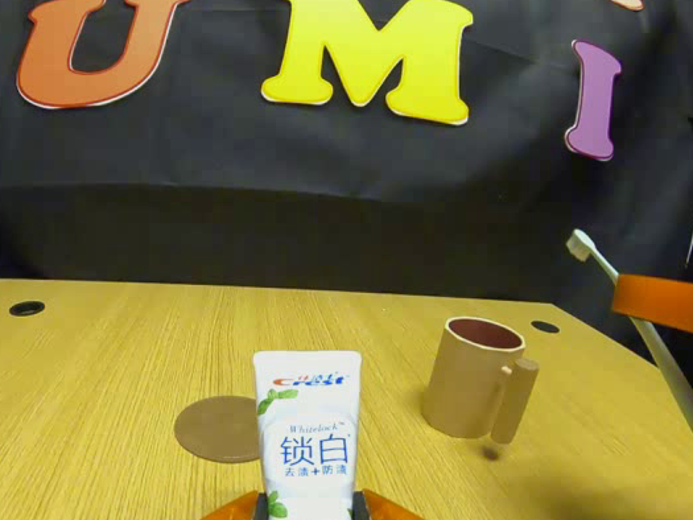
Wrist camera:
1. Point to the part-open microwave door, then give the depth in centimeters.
part-open microwave door not visible
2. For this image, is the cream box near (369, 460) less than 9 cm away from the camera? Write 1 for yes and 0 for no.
cream box not visible
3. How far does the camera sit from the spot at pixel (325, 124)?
63.3 cm
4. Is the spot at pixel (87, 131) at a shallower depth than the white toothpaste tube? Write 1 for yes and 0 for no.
0
